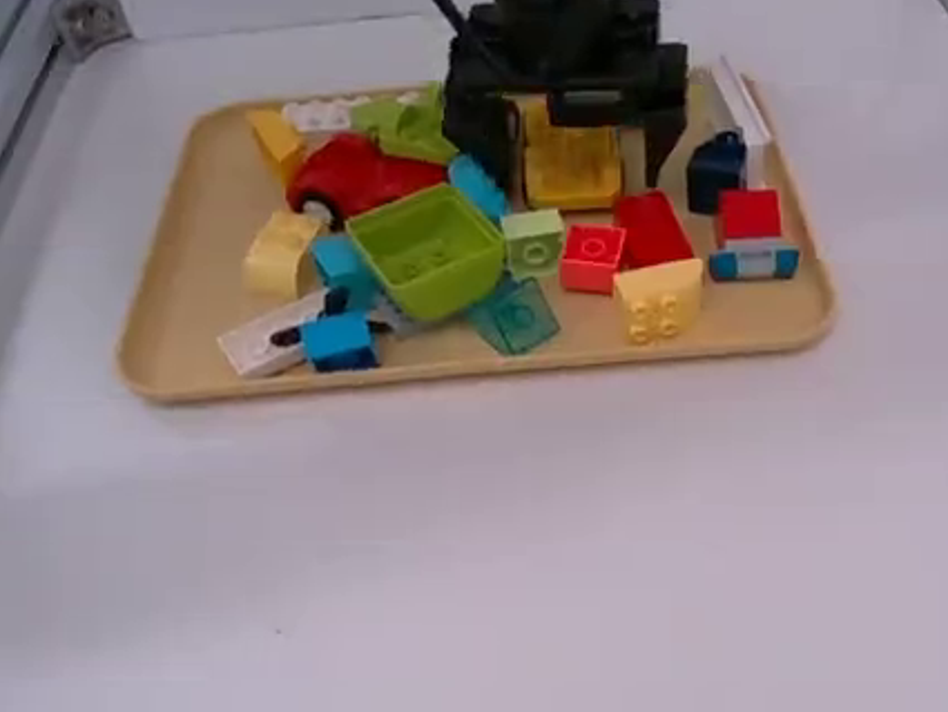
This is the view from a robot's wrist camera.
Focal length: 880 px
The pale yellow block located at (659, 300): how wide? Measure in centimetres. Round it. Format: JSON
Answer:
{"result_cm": 4}
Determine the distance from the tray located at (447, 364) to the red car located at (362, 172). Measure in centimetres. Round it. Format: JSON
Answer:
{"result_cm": 15}
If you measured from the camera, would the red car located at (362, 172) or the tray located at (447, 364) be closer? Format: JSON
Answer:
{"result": "tray"}
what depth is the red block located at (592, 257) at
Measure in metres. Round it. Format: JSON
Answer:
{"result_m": 0.47}
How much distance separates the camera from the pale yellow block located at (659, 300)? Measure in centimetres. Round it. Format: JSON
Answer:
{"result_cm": 44}
